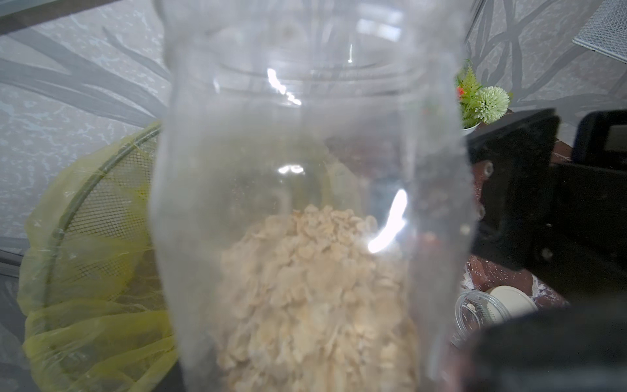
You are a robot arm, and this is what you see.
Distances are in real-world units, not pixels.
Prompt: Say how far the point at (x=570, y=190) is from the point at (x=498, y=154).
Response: 3 cm

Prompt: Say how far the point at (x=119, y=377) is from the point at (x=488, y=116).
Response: 60 cm

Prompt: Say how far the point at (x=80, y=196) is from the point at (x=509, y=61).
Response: 95 cm

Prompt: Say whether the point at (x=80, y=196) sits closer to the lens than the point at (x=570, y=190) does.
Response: nope

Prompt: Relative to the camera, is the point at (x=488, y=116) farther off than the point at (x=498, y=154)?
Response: yep

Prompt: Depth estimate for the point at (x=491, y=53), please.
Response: 65 cm

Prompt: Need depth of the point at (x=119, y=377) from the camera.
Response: 14 cm

